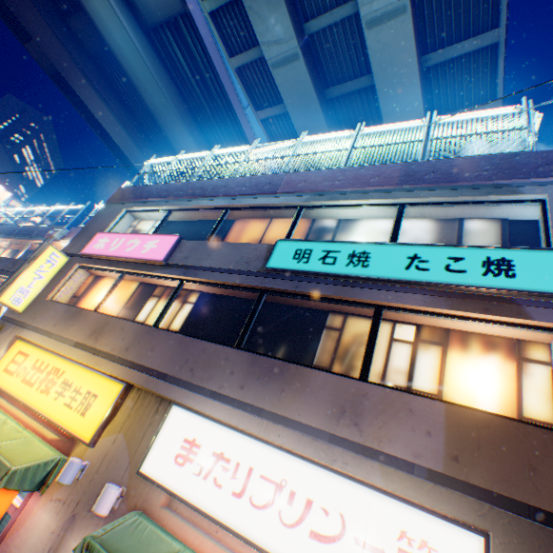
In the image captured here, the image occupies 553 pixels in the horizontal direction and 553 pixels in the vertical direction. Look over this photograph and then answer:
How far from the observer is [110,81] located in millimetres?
25588

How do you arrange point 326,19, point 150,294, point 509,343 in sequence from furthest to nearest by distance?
1. point 326,19
2. point 150,294
3. point 509,343

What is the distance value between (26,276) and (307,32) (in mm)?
17881

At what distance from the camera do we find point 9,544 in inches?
236

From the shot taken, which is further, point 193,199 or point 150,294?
point 193,199

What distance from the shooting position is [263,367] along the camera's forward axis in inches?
239

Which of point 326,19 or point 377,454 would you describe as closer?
point 377,454

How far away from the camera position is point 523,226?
22.0 ft

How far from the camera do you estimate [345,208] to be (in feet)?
27.7

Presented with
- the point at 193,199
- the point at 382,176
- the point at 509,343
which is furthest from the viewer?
the point at 193,199

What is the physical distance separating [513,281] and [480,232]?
1987 millimetres

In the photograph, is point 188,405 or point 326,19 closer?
point 188,405

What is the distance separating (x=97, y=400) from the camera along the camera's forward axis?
284 inches

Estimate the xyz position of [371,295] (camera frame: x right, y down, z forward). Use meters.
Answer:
(1.93, 0.38, 6.21)

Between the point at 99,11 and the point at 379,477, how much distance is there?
92.7 feet

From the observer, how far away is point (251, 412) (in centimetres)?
562

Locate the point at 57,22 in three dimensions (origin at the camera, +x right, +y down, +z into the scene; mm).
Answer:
(-16148, -18740, 21950)

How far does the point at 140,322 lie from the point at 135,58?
868 inches

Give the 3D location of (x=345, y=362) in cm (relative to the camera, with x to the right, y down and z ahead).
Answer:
(140, 173, 621)

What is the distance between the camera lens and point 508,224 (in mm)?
6857

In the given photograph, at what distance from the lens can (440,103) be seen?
17279 millimetres

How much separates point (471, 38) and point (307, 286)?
16.3 metres

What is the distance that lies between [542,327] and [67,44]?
32.5 m
